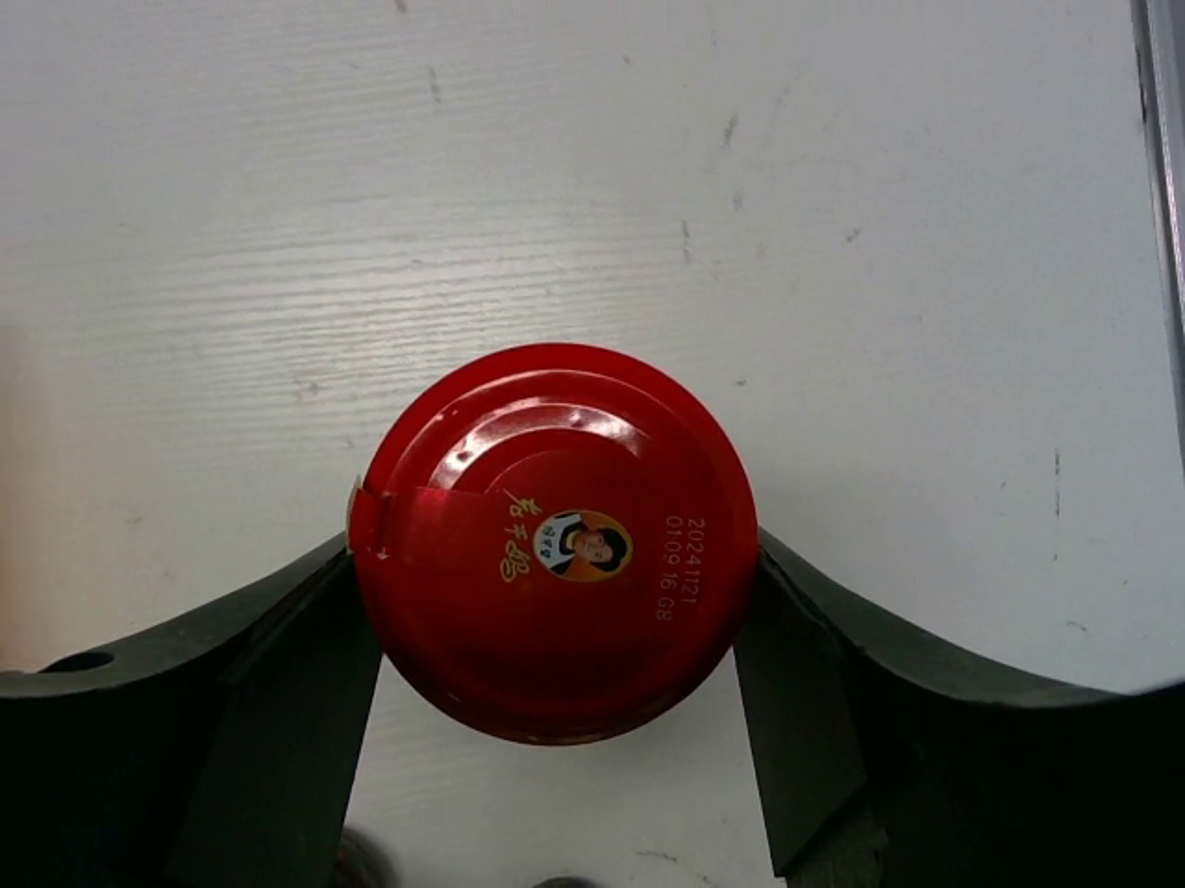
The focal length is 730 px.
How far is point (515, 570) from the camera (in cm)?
11.5
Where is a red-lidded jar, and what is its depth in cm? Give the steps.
Location: (552, 472)
Endpoints: (477, 359), (636, 728)
Size in pixels = sqrt((636 - 477)**2 + (728 - 359)**2) = 402 px
Actual size ~ 6.6 cm
Distance from the camera = focal length * actual size / size in pixels = 730 * 6.6 / 402 = 12.0 cm
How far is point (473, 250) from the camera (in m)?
0.257
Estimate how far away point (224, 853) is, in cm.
8.2
